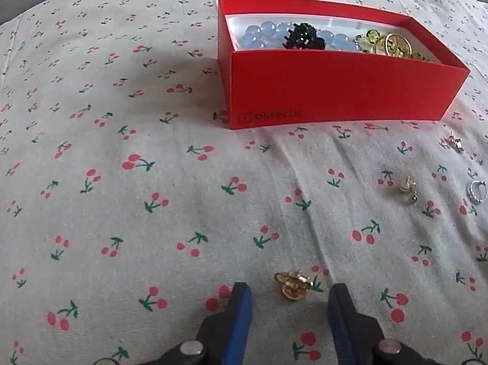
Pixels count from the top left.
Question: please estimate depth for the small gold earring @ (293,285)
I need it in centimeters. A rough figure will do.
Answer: 13

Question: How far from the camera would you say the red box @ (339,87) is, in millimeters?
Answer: 165

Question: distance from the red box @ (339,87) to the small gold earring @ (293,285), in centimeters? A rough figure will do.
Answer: 12

